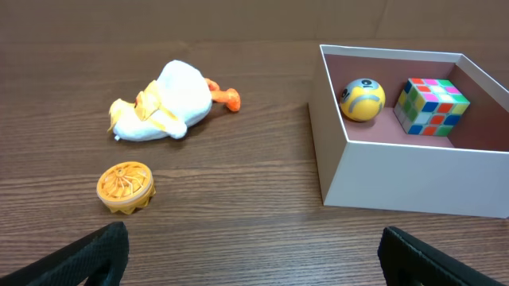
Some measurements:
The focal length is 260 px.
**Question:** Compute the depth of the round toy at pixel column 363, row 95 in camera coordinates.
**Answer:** Roughly 13.1 in.

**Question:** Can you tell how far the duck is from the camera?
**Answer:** Looks like 11.9 in.

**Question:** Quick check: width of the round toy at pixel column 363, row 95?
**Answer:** Roughly 2.2 in.

